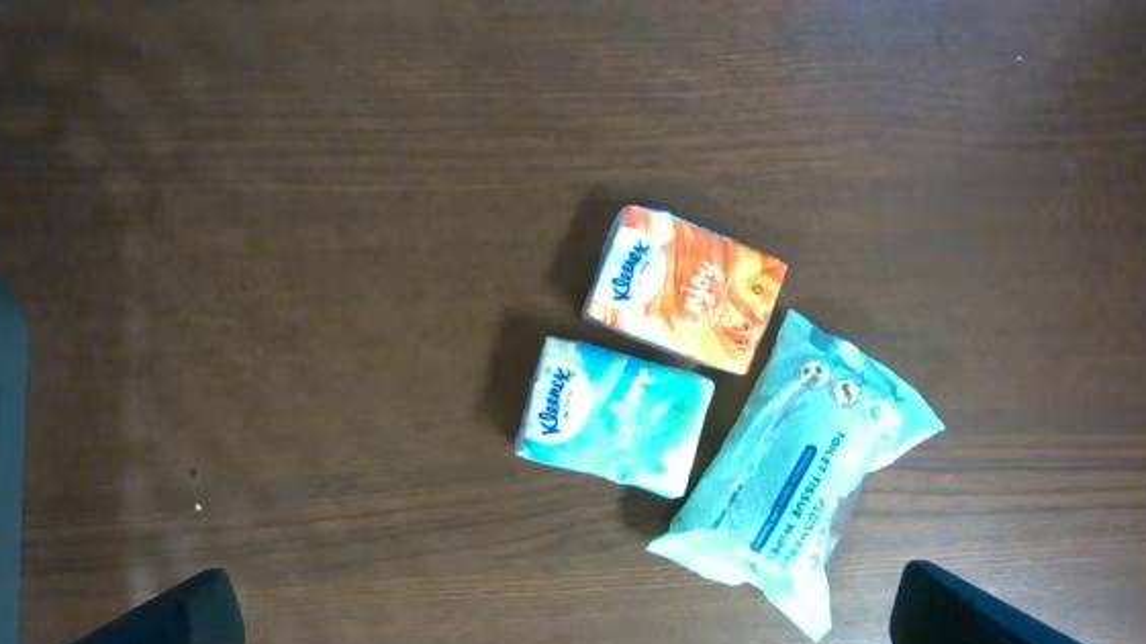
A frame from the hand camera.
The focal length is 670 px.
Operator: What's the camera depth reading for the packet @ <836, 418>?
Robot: 10.7 inches
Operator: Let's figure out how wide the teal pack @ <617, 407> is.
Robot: 2.0 inches
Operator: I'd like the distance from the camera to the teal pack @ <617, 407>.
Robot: 10.8 inches
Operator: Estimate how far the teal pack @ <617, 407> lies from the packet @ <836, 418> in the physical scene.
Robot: 3.5 inches
